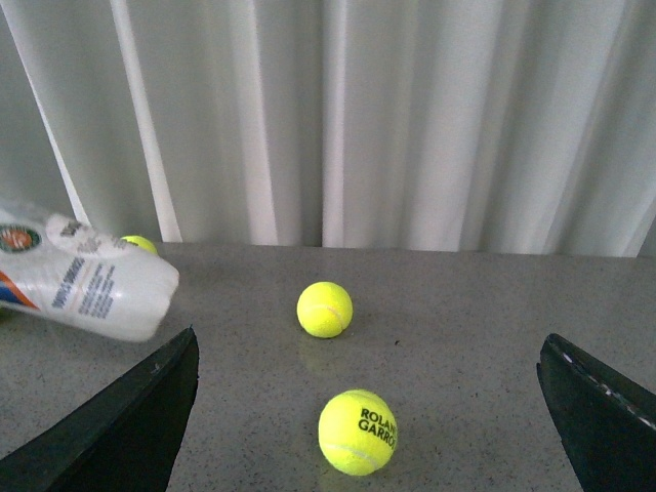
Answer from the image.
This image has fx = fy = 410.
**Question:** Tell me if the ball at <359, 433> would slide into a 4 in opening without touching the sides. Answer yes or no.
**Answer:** Yes

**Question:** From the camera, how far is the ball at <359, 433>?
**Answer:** About 13 in

